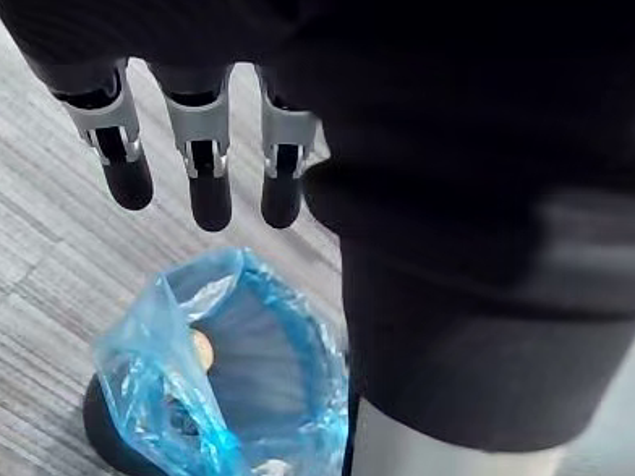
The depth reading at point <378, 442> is 3.1 in.
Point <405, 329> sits 2.6 in from the camera.
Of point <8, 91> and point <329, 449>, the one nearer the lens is point <329, 449>.
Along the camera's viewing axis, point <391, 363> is 2.8 in out.
